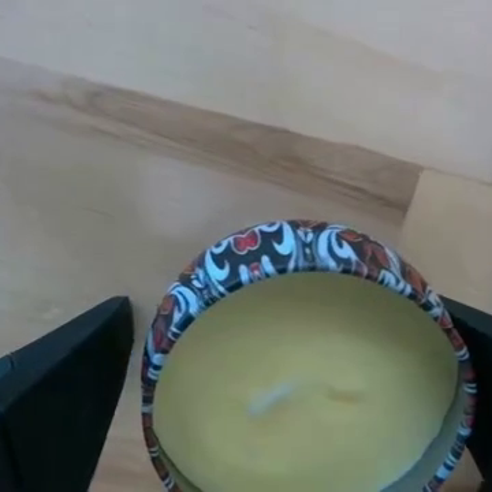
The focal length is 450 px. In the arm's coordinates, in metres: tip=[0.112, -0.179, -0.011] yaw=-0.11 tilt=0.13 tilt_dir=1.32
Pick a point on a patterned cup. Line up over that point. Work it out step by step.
Patterned cup: at (308, 361)
Where the gripper would land: (287, 321)
Error right in the picture ~ 0.000 m
Error up in the picture ~ 0.004 m
Picture right, in the arm's axes = (cos(yaw), sin(yaw)) = (cos(-0.11), sin(-0.11)) = (0.994, -0.110)
Picture up, in the arm's axes = (-sin(yaw), cos(yaw)) = (0.110, 0.994)
Move = error right * picture right + error up * picture up = 0.000 * (0.994, -0.110) + 0.004 * (0.110, 0.994) = (0.000, 0.004) m
Target = tip + move = (0.112, -0.179) + (0.000, 0.004) = (0.112, -0.175) m
Length of the move = sqrt(0.000**2 + 0.004**2) = 0.004 m
Lined up before the move (within 0.02 m)? 0.004 < 0.02, so yes
